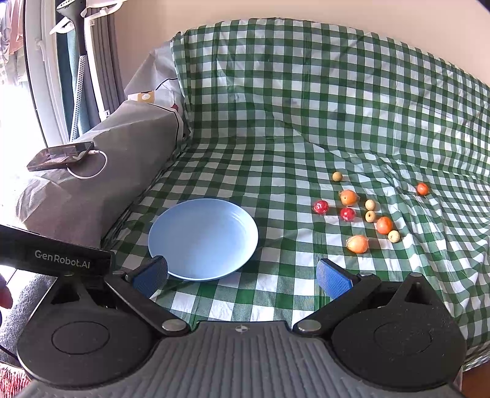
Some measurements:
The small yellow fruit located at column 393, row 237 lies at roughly 395 mm from the camera.
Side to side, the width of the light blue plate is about 194 mm.
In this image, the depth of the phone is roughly 336 mm.
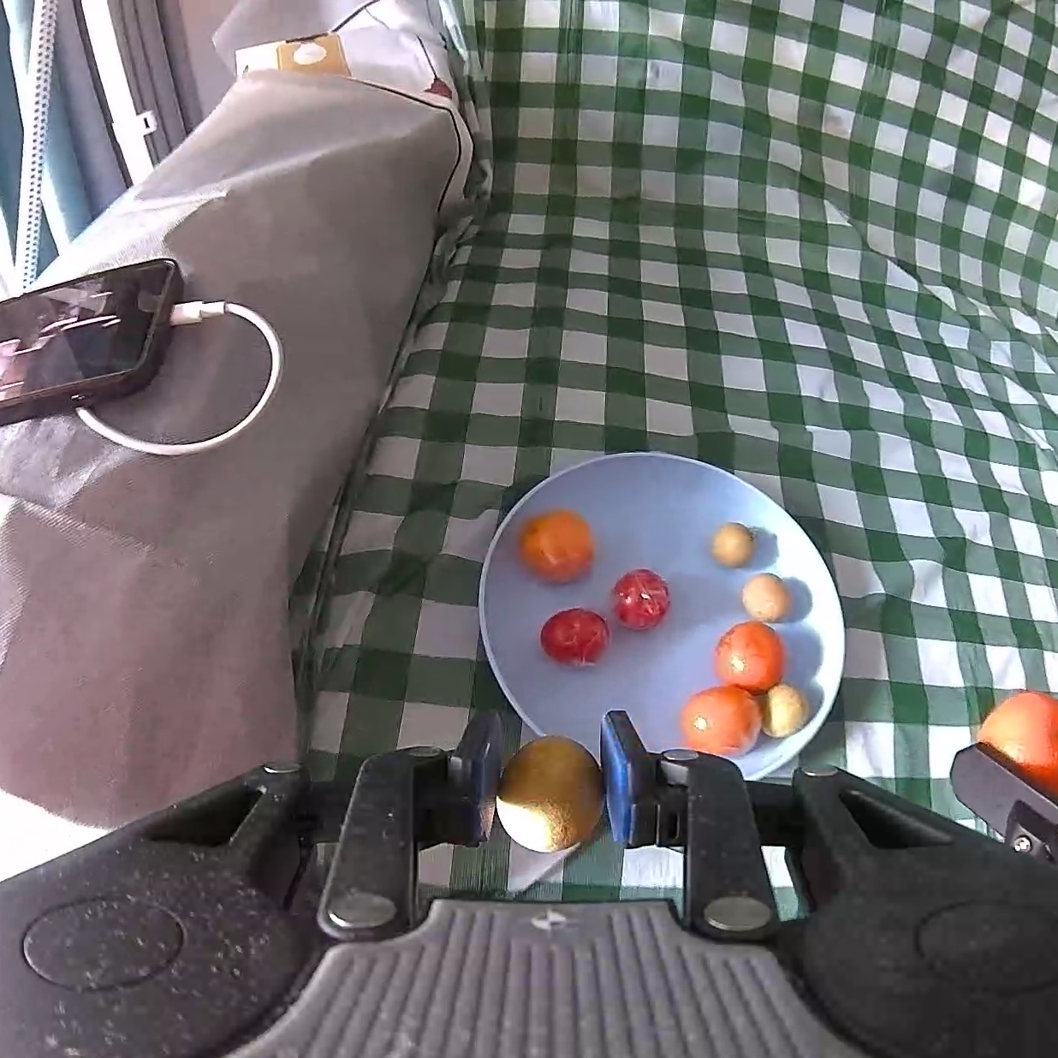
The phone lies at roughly 192 mm from the camera.
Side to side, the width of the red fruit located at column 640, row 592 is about 30 mm.
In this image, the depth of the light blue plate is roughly 365 mm.
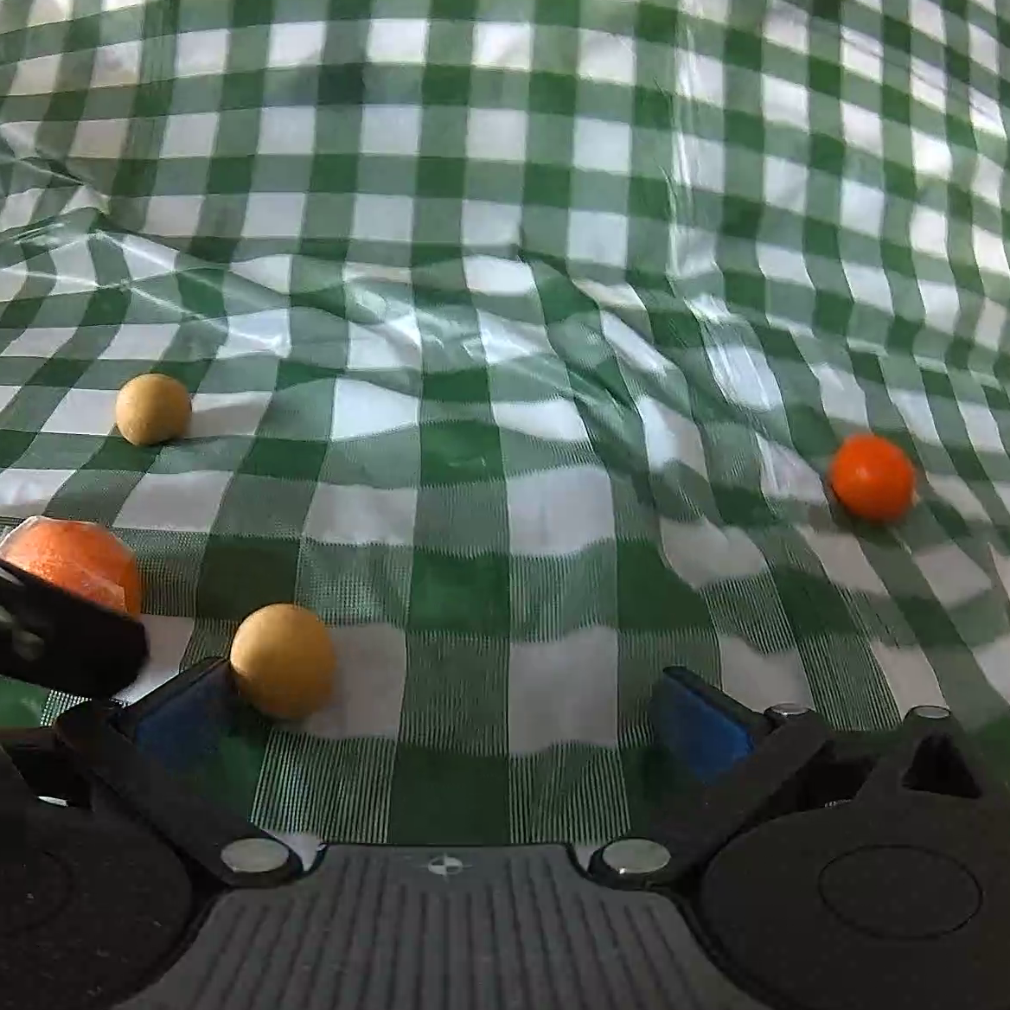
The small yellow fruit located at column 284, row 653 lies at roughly 138 mm from the camera.
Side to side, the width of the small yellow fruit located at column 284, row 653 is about 23 mm.
